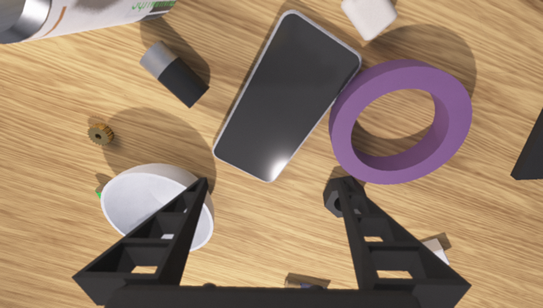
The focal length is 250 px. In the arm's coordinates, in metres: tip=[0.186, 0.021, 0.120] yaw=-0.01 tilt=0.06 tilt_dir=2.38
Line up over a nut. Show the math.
Nut: at (333, 194)
Spot straight below the gripper: (279, 116)
Offset right in the picture ≈ 0.054 m
Offset up in the picture ≈ -0.079 m
Picture right, in the arm's axes = (cos(yaw), sin(yaw)) = (cos(-0.01), sin(-0.01)) = (1.000, -0.010)
Picture up, in the arm's axes = (-sin(yaw), cos(yaw)) = (0.010, 1.000)
Move = offset right × picture right + offset up × picture up = 0.054 × (1.000, -0.010) + (-0.079) × (0.010, 1.000) = (0.053, -0.080) m
Goal = tip + move = (0.186, 0.021) + (0.053, -0.080) = (0.239, -0.059) m
Length of the move = √(0.053² + (-0.080)²) = 0.096 m
Lined up to begin with (within 0.02 m)? 0.096 ≥ 0.02, so no
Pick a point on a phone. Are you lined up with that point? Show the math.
Phone: at (285, 96)
Spot straight below the gripper: (279, 116)
Offset right in the picture ≈ 0.006 m
Offset up in the picture ≈ 0.018 m
Picture right, in the arm's axes = (cos(yaw), sin(yaw)) = (cos(-0.01), sin(-0.01)) = (1.000, -0.010)
Picture up, in the arm's axes = (-sin(yaw), cos(yaw)) = (0.010, 1.000)
Move = offset right × picture right + offset up × picture up = 0.006 × (1.000, -0.010) + 0.018 × (0.010, 1.000) = (0.006, 0.018) m
Goal = tip + move = (0.186, 0.021) + (0.006, 0.018) = (0.192, 0.039) m
Length of the move = √(0.006² + 0.018²) = 0.019 m
Lined up (within 0.02 m)? 0.019 < 0.02, so yes
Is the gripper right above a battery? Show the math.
Battery: at (173, 74)
Spot straight below the gripper: (279, 116)
Offset right in the picture ≈ -0.081 m
Offset up in the picture ≈ 0.042 m
Picture right, in the arm's axes = (cos(yaw), sin(yaw)) = (cos(-0.01), sin(-0.01)) = (1.000, -0.010)
Picture up, in the arm's axes = (-sin(yaw), cos(yaw)) = (0.010, 1.000)
Move = offset right × picture right + offset up × picture up = -0.081 × (1.000, -0.010) + 0.042 × (0.010, 1.000) = (-0.081, 0.043) m
Goal = tip + move = (0.186, 0.021) + (-0.081, 0.043) = (0.105, 0.064) m
Length of the move = √((-0.081)² + 0.043²) = 0.092 m
Lined up (within 0.02 m)? 0.092 ≥ 0.02, so no
